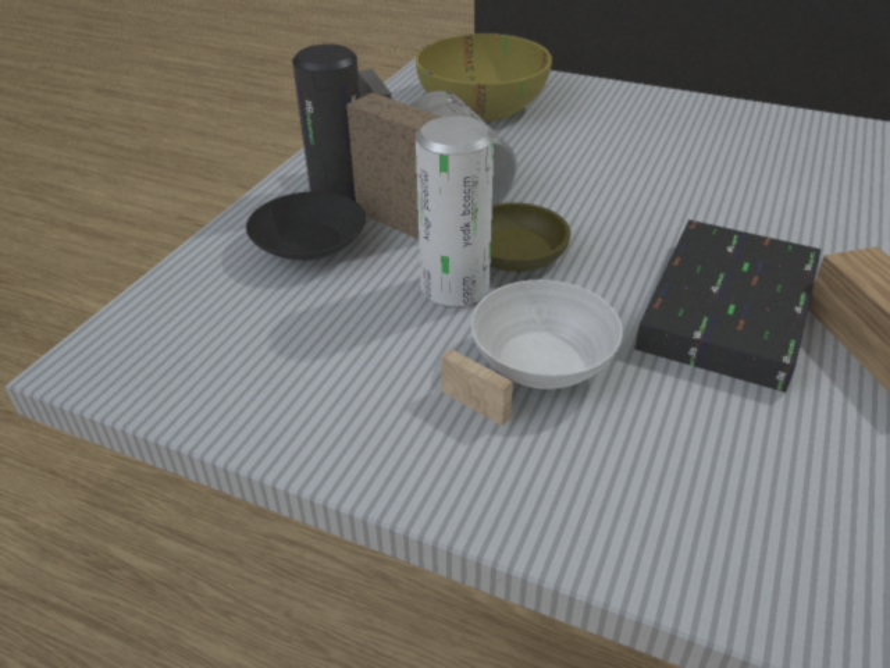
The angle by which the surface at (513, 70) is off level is 55°.
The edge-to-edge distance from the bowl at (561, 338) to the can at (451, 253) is 2.9 centimeters.
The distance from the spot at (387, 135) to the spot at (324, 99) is 6.1 centimeters.
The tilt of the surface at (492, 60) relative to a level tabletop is 61°.
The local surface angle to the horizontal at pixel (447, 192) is 90°.
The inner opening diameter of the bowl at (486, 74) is 14.0 centimeters.
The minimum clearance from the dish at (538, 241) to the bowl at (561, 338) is 4.9 centimeters.
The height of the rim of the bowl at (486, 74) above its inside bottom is 5.2 centimeters.
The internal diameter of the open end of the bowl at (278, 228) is 9.5 centimeters.
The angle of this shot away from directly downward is 50°.
